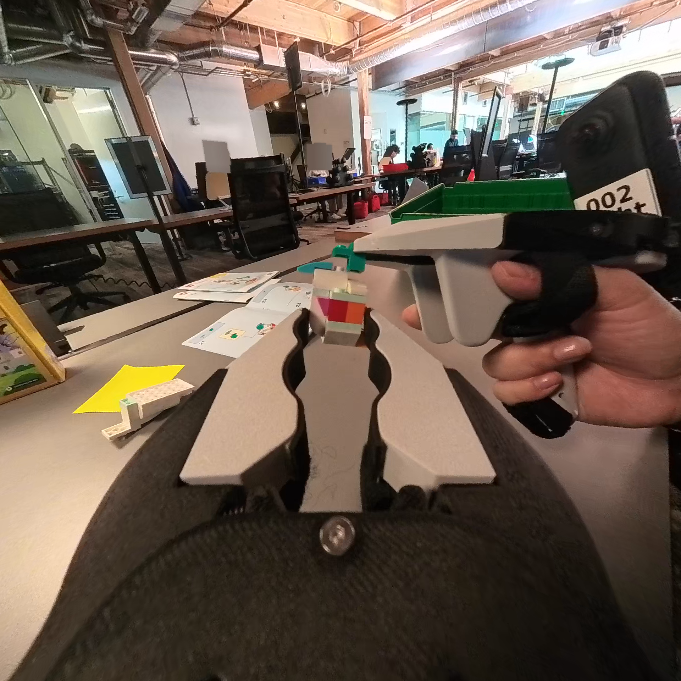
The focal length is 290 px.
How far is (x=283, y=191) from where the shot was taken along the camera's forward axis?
7.138 feet

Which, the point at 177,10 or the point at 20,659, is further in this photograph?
the point at 177,10

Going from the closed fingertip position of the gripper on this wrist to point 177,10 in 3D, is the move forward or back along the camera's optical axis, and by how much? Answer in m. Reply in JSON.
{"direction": "forward", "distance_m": 3.068}

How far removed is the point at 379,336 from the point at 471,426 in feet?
0.158

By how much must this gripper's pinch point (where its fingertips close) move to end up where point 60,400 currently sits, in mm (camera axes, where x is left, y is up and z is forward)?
(305, -81, 159)

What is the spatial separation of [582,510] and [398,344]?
0.160 metres

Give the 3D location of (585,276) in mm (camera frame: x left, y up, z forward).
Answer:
(-103, 27, 120)

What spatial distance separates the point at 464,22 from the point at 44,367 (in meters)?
7.026

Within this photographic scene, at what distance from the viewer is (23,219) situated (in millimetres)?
2231

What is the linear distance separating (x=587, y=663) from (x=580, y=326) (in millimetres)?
148

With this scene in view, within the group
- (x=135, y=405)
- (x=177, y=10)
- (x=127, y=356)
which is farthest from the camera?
(x=177, y=10)

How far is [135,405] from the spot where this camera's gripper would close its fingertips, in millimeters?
218

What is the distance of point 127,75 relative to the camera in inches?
144.69

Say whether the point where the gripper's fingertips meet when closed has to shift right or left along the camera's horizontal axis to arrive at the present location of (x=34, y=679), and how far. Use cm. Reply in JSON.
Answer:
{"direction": "left", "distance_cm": 4.2}

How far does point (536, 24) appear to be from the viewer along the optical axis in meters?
4.424

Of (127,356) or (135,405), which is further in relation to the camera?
(127,356)

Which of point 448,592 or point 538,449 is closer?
point 448,592

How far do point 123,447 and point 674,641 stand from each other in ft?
1.137

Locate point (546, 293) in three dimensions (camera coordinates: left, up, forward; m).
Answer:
(-0.091, 0.021, 0.126)

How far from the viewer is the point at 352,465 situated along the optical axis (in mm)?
204

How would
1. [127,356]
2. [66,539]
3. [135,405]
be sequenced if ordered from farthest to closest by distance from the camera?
[127,356]
[135,405]
[66,539]

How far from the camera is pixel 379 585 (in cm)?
4.4

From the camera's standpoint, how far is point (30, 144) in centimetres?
412.1

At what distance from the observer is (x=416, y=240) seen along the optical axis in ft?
0.419

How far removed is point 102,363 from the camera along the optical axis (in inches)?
14.59

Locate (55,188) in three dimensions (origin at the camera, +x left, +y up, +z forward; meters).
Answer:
(4.317, 2.302, 4.328)

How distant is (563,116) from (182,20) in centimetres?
590.4
